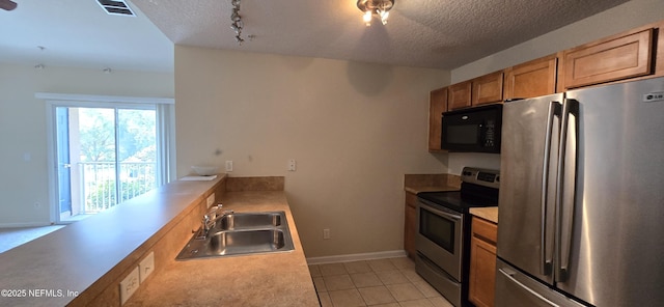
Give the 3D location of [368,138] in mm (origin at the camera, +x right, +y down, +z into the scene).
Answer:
(425, -174, 3008)

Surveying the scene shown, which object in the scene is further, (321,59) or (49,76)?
(49,76)

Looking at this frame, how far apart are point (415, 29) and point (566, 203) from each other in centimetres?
155

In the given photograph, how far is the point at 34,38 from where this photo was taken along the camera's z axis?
2.84 metres

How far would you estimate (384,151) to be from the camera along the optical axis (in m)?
3.06

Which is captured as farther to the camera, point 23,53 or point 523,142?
point 23,53

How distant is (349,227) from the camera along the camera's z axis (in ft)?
9.96

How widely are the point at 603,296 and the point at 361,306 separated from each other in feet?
5.20

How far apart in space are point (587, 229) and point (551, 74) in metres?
1.07

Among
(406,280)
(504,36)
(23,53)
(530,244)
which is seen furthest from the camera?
(23,53)

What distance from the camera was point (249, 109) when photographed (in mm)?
2703

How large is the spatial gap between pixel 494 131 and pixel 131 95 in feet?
16.2

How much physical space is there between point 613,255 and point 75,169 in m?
6.25

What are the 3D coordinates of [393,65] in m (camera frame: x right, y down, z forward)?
(0.72, -1.02, 3.03)

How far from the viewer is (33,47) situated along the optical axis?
10.2 ft

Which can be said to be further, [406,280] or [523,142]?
[406,280]

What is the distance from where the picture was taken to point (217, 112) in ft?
8.64

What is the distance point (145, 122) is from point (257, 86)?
9.26 feet

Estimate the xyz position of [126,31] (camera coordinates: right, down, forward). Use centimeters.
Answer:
(-206, -122, 260)

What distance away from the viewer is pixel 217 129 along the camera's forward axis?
2646mm

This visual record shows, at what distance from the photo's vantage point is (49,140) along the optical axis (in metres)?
3.96

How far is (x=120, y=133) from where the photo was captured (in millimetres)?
4258

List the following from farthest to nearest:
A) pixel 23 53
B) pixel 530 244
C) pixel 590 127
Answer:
pixel 23 53 > pixel 530 244 > pixel 590 127
